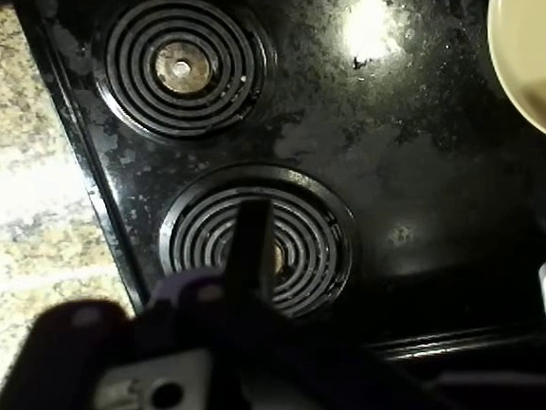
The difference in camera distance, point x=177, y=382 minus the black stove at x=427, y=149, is -24.0 inches.
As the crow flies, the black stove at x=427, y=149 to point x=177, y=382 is 25.3 inches.
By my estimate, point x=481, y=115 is 27.7 inches from the camera.
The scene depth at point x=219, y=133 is 28.9 inches.
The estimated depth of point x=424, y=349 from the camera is 33.5 inches.
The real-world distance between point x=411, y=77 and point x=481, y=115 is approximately 3.3 inches.
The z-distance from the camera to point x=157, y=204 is 30.8 inches.
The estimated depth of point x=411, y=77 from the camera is 27.2 inches.
